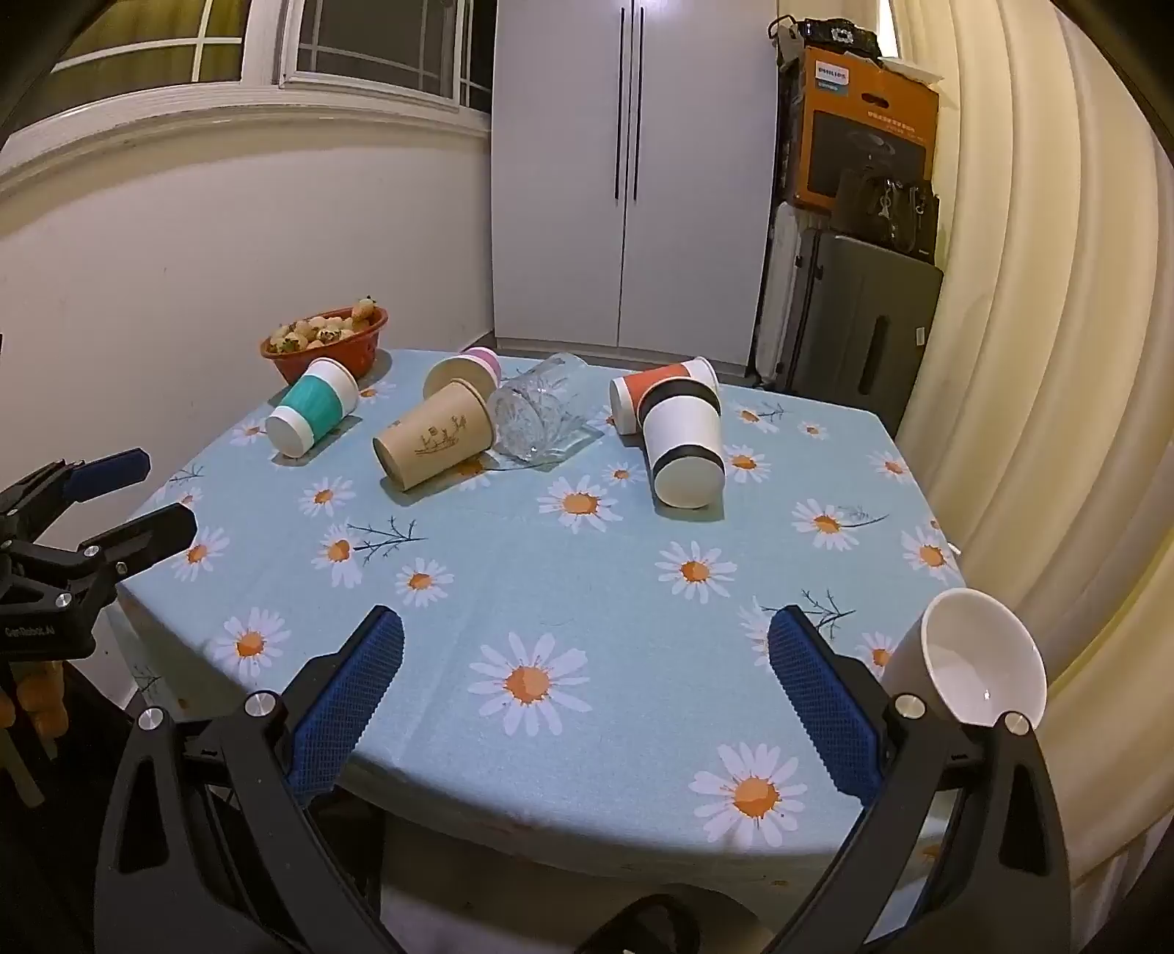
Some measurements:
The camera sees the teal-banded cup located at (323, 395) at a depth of 0.392 metres.
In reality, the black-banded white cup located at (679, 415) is 0.058 metres wide.
